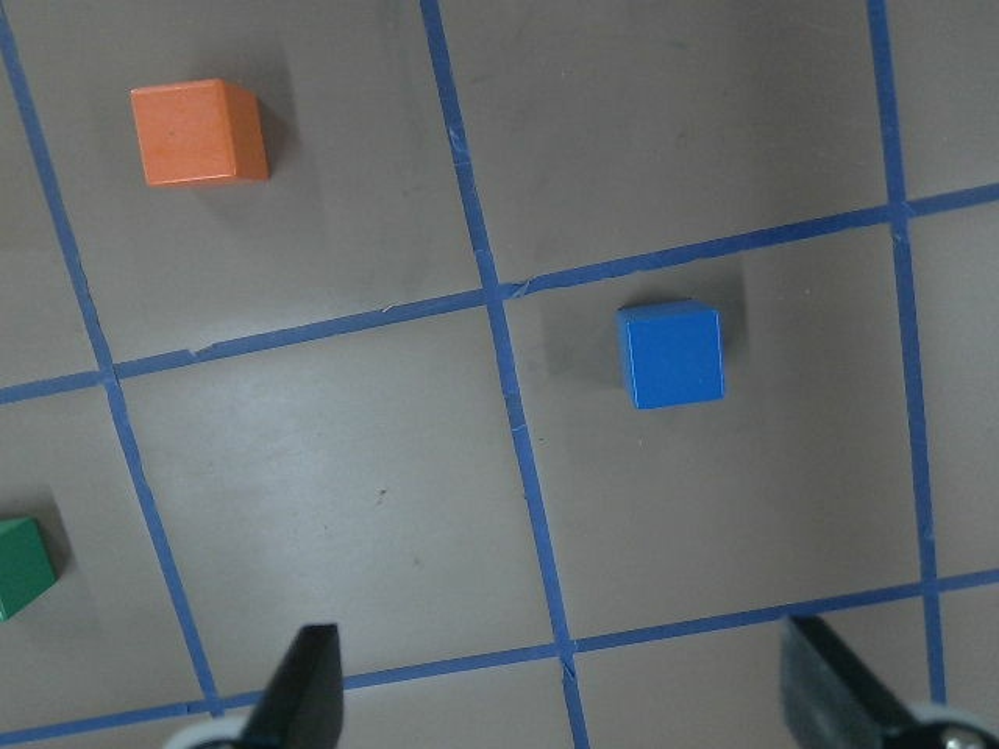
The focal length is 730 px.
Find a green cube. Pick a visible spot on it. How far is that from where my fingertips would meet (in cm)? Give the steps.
Where the fingertips would meet: pixel (556, 635), depth ~ 16.0 cm
Green cube: pixel (25, 568), depth ~ 45.9 cm
Forward = object depth - fingertip depth = 45.9 - 16.0 = 29.9 cm
Right of the fingertips ~ -31.5 cm
Down from the fingertips ~ 6.6 cm
Distance = sqrt(forward**2 + right**2 + down**2) = sqrt(29.9**2 + (-31.5)**2 + 6.6**2) = 43.9 cm
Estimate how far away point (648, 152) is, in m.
0.410
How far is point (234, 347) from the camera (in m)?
0.445
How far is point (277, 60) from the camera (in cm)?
40.8
